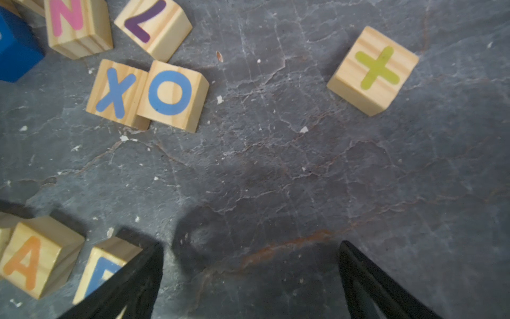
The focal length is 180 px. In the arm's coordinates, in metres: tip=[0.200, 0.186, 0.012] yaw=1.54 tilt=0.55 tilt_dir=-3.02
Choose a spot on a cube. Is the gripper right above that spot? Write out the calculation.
Cube: at (176, 89)
Where the gripper would land: (253, 251)
Offset right in the picture ≈ -0.040 m
Offset up in the picture ≈ 0.084 m
Picture right, in the arm's axes = (cos(yaw), sin(yaw)) = (cos(1.54), sin(1.54)) = (0.031, 1.000)
Picture up, in the arm's axes = (-sin(yaw), cos(yaw)) = (-1.000, 0.031)
Move = offset right * picture right + offset up * picture up = -0.040 * (0.031, 1.000) + 0.084 * (-1.000, 0.031) = (-0.085, -0.037) m
New position = tip + move = (0.200, 0.186) + (-0.085, -0.037) = (0.115, 0.149) m
Length of the move = sqrt((-0.085)^2 + (-0.037)^2) = 0.093 m
Lined up (within 0.02 m)? 0.093 >= 0.02, so no
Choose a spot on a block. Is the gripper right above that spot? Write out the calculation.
Block: at (370, 75)
Where the gripper would land: (253, 251)
Offset right in the picture ≈ 0.060 m
Offset up in the picture ≈ 0.087 m
Picture right, in the arm's axes = (cos(yaw), sin(yaw)) = (cos(1.54), sin(1.54)) = (0.031, 1.000)
Picture up, in the arm's axes = (-sin(yaw), cos(yaw)) = (-1.000, 0.031)
Move = offset right * picture right + offset up * picture up = 0.060 * (0.031, 1.000) + 0.087 * (-1.000, 0.031) = (-0.085, 0.063) m
New position = tip + move = (0.200, 0.186) + (-0.085, 0.063) = (0.115, 0.249) m
Length of the move = sqrt((-0.085)^2 + 0.063^2) = 0.106 m
Lined up (within 0.02 m)? 0.106 >= 0.02, so no
